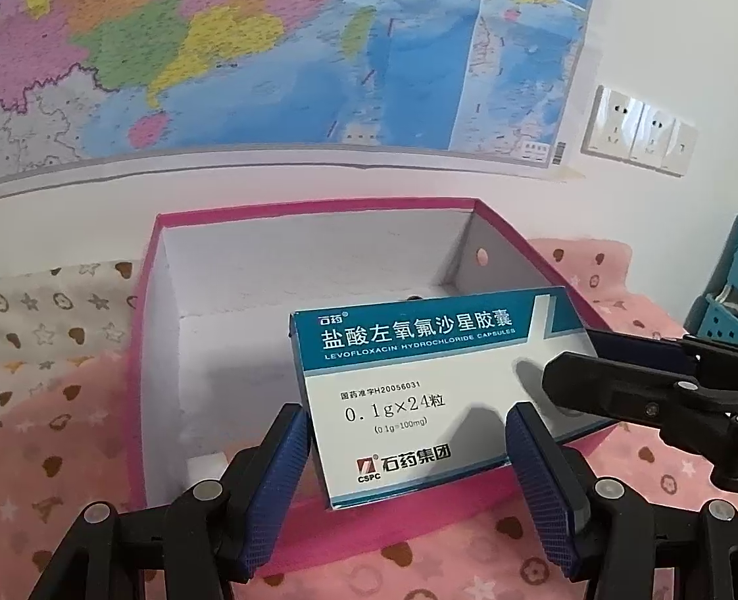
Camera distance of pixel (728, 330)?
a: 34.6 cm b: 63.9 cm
b

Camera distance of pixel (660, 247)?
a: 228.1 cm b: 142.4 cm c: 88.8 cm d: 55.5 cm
d

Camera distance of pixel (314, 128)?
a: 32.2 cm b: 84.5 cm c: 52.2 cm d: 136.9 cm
a

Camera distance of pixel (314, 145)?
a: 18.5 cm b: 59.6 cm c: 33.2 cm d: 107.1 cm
c

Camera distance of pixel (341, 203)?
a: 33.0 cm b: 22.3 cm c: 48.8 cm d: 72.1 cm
a

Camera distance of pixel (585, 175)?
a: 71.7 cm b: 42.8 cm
b

